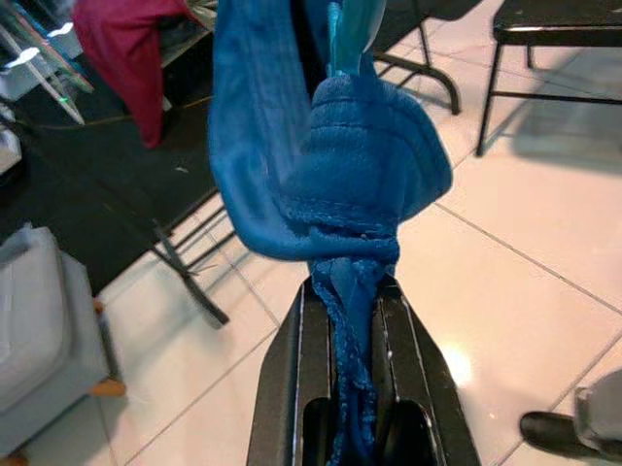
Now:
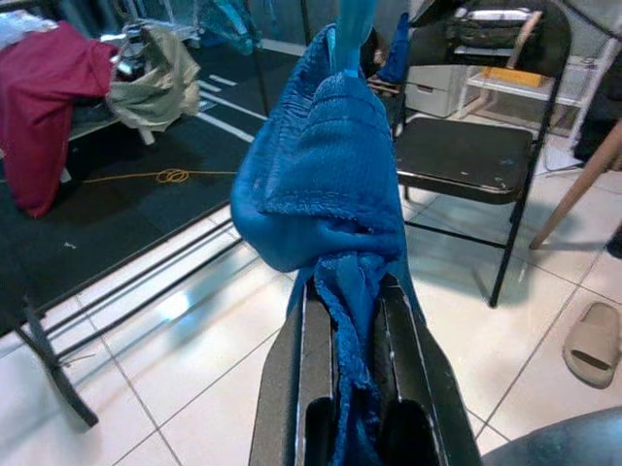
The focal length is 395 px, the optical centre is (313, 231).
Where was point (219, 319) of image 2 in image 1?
hidden
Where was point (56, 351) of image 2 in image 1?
[186, 263]
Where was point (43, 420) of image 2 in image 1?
[187, 320]
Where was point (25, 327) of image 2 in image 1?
[158, 246]
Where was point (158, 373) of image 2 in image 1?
[273, 278]
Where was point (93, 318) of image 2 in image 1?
[212, 232]
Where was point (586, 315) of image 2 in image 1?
out of view
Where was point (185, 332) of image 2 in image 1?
hidden
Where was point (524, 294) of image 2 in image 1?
out of view
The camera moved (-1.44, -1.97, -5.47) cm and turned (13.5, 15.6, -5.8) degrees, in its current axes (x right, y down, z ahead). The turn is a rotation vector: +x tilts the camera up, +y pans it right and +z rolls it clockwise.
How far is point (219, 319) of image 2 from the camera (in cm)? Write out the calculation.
In image 1: hidden, so can't triangulate
Estimated depth ≈ 110.0 cm
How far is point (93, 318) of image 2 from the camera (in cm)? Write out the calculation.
In image 1: (212, 232)
Lens distortion: small
Without the rotation = (212, 232) rotated by (-13.5, -15.6, 5.8) degrees = (76, 315)
Disparity in x = 76 − 93 = -17 px
Pixels from centre = 76 − 313 = -237 px
Depth = (focal length × move right − pixels from centre × move ahead) / disparity = (395 × (-1.44) − (-237) × (-5.47)) / (-17) = (-568.8 − 1296.39) / (-17) = -1865.19 / (-17) = 109.7 cm
